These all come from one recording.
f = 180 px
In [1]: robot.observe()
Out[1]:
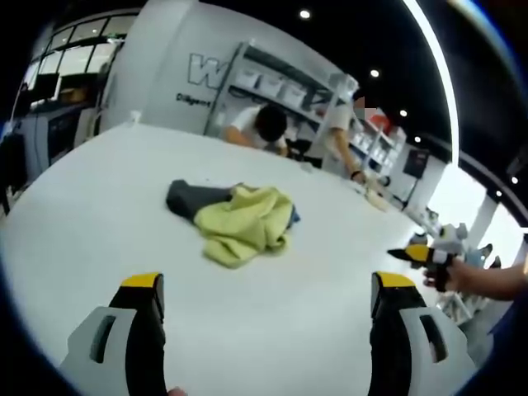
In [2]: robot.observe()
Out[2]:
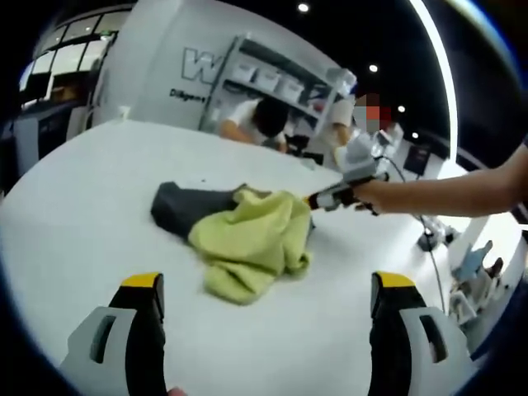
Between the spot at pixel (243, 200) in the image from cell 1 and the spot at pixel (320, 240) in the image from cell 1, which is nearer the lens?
the spot at pixel (243, 200) in the image from cell 1

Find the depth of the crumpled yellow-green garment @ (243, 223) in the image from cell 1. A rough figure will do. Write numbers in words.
two hundred ninety-one millimetres

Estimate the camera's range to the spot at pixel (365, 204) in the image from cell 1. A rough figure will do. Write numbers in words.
one thousand fourteen millimetres

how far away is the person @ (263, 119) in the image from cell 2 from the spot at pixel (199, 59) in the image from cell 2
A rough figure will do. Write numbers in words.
one thousand nine hundred ten millimetres

